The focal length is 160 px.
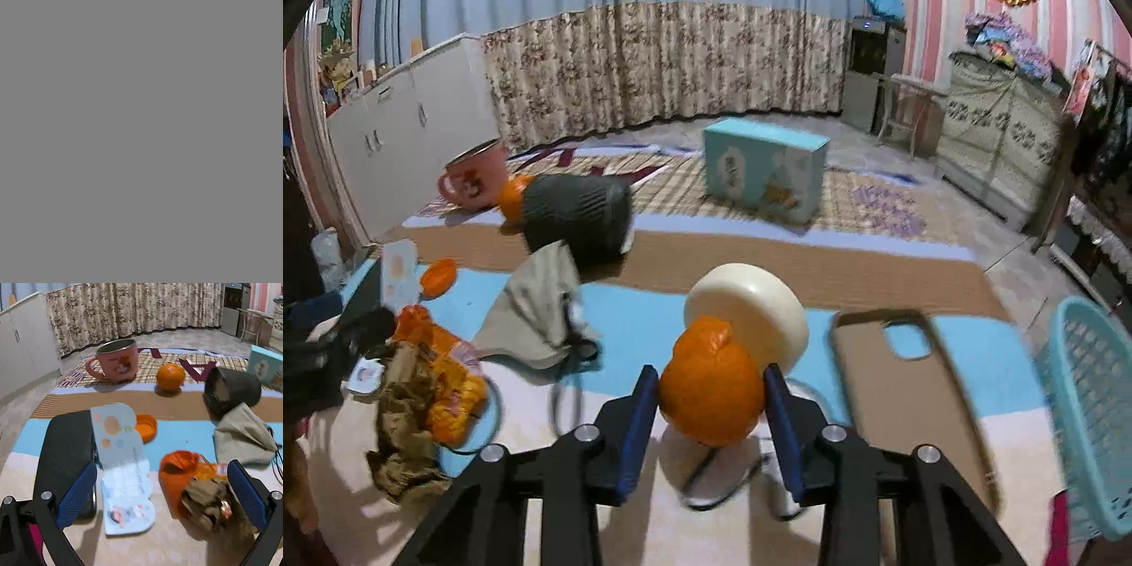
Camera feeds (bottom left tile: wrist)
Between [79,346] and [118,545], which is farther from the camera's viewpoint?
[79,346]

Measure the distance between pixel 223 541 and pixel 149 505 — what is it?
0.268 ft

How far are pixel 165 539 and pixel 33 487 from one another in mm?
167

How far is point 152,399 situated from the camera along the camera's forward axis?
10.13 inches

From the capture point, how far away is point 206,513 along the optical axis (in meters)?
0.103

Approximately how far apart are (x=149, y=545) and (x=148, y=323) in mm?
2514

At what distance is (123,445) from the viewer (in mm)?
178

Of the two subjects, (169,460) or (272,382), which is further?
(272,382)

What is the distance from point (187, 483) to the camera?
0.125 meters

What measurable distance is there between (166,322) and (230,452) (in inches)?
100.89

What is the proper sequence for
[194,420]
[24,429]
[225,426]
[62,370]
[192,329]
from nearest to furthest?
[225,426], [194,420], [24,429], [62,370], [192,329]

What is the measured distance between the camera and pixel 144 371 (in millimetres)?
325

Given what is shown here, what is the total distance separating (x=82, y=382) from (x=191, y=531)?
33.1 cm

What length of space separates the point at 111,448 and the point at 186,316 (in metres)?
2.744

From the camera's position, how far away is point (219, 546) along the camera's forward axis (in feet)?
0.331

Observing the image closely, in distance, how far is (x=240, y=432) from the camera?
16.4 cm

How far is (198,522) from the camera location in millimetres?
110

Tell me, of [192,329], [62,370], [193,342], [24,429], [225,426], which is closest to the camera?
[225,426]

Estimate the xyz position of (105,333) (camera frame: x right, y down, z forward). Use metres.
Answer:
(-0.534, -1.234, 1.904)

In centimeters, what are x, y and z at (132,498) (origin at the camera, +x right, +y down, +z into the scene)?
(-1.1, 7.3, 14.7)

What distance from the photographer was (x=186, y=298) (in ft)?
6.139

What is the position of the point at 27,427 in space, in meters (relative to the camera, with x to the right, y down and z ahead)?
(-0.211, 0.008, 0.239)
